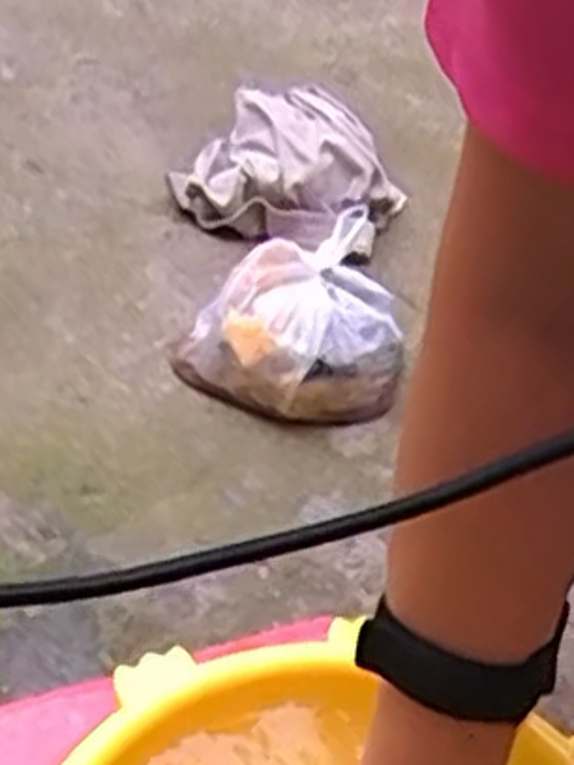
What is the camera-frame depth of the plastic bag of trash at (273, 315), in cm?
147.1
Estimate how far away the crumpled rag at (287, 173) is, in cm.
170.9
